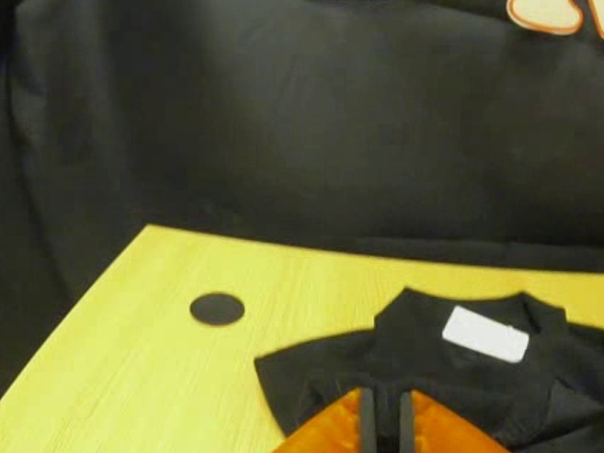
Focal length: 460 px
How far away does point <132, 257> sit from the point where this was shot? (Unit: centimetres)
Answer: About 45.0 cm.
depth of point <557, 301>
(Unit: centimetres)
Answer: Roughly 43.8 cm.
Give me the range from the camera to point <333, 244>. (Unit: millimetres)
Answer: Around 632 mm.
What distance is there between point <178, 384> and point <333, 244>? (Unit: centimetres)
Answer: Roughly 36.7 cm.
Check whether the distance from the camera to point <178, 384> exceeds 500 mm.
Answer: no
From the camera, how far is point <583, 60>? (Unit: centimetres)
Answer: Approximately 47.2 cm.
